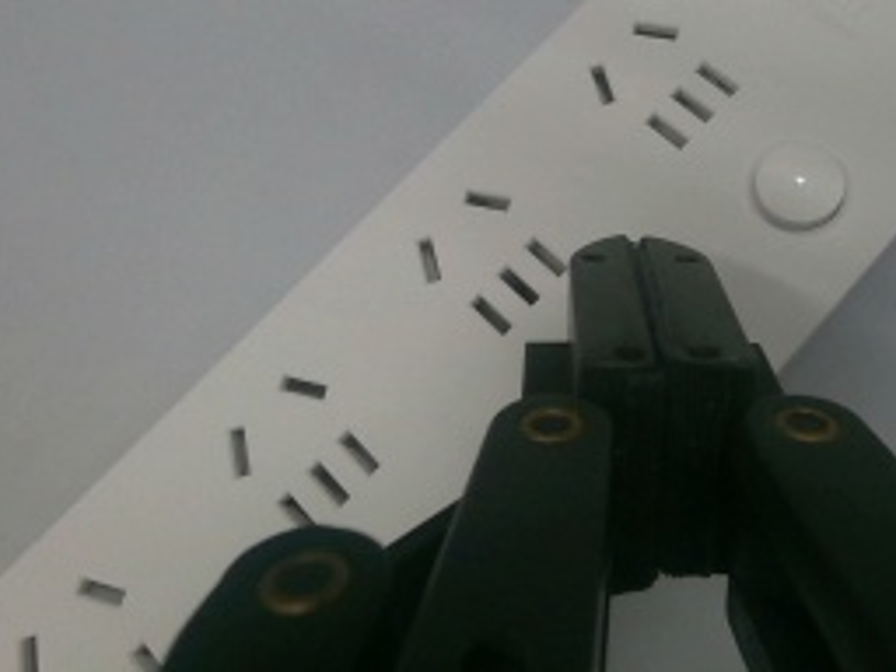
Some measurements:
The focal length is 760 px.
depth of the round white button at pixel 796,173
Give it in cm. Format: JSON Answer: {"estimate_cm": 12.0}
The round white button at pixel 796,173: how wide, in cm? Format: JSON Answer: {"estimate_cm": 1.4}
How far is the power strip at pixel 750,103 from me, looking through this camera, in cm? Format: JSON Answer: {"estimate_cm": 12.6}
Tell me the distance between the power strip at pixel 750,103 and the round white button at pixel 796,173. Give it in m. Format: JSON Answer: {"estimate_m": 0.015}
